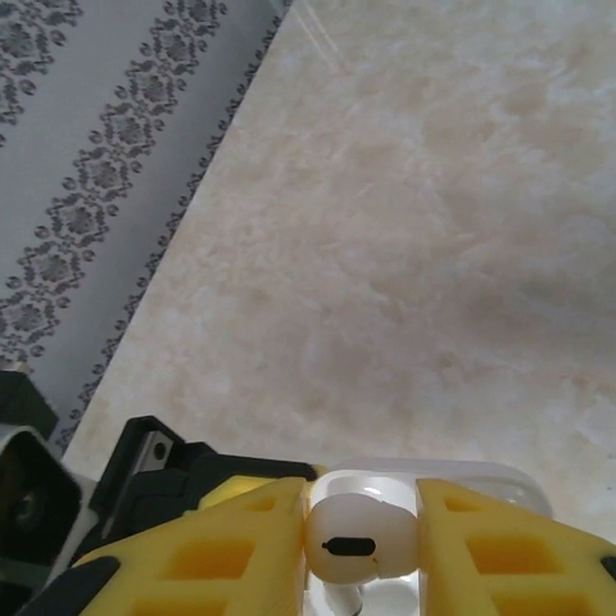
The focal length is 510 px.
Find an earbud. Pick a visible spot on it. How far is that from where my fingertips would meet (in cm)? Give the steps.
Where the fingertips would meet: pixel (363, 504), depth ≈ 9.3 cm
Earbud: pixel (361, 538), depth ≈ 8.3 cm
Forward = object depth − fingertip depth = 8.3 − 9.3 = -1.0 cm
Right of the fingertips ≈ 0.0 cm
Down from the fingertips ≈ 0.2 cm
Distance = √(forward² + right² + down²) = √((-1.0)² + 0.0² + 0.2²) = 1.0 cm
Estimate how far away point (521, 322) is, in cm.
37.2
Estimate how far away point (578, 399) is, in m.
0.337
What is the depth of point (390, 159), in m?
0.482
